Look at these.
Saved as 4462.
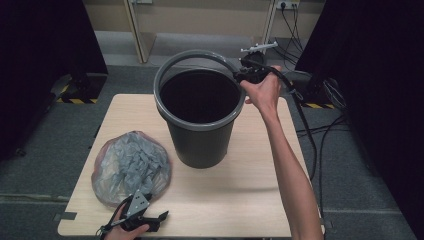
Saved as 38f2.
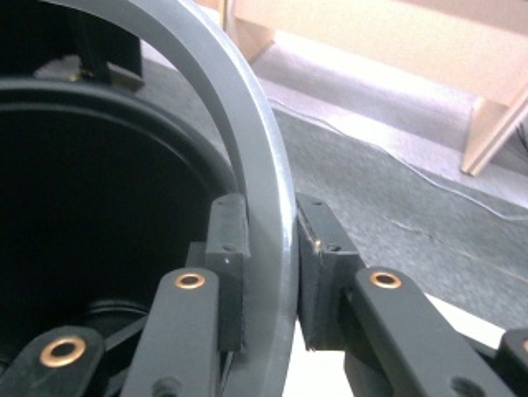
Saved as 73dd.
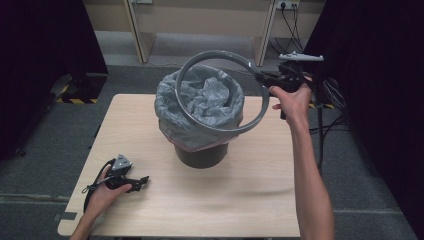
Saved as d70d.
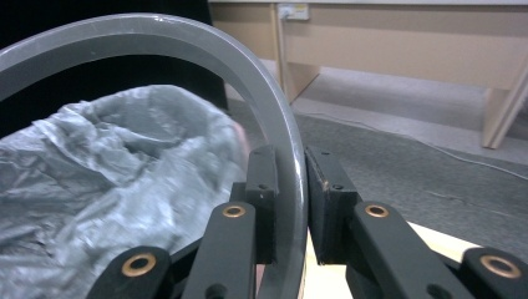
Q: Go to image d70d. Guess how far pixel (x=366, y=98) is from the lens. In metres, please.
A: 1.88 m
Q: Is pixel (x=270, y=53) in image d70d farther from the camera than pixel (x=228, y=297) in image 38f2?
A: yes
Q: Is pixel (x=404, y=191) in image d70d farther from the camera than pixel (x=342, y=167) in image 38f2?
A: no
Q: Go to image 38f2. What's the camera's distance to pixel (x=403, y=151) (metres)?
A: 1.63 m
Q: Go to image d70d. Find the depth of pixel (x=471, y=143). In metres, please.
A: 1.44 m
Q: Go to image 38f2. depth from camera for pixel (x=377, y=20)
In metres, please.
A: 1.35 m
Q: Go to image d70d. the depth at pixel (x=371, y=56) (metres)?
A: 1.43 m
